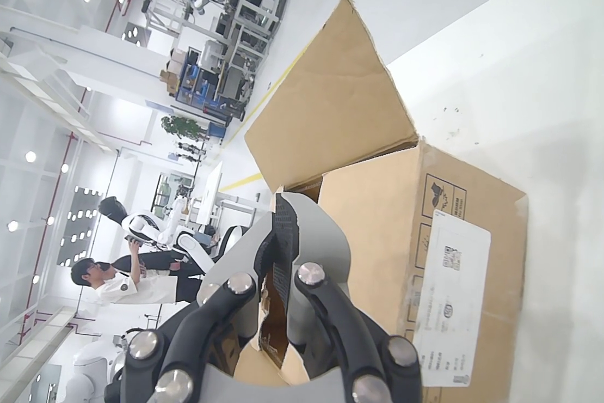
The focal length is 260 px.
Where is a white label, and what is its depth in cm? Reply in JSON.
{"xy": [449, 314], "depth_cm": 19.0}
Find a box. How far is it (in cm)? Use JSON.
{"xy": [383, 212], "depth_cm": 20.1}
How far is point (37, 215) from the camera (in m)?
6.327
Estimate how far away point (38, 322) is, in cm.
635.9
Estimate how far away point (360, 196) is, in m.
0.227
